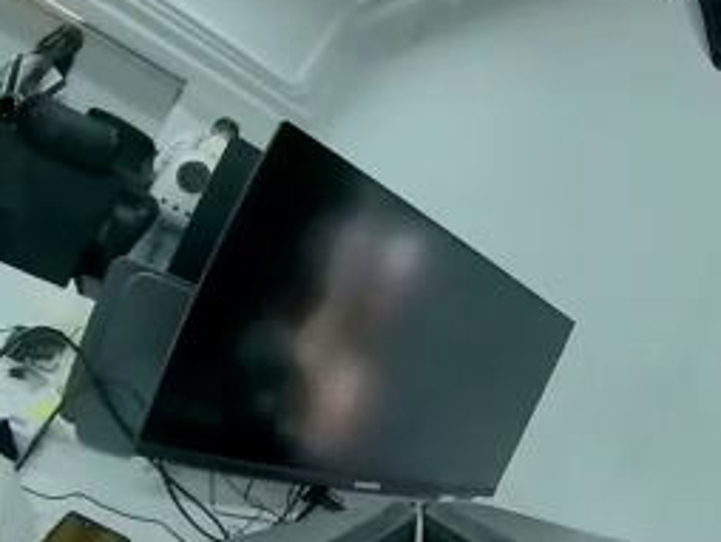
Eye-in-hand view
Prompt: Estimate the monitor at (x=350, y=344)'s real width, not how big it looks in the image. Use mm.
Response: roughly 356 mm

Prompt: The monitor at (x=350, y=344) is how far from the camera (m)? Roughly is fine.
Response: roughly 0.49 m

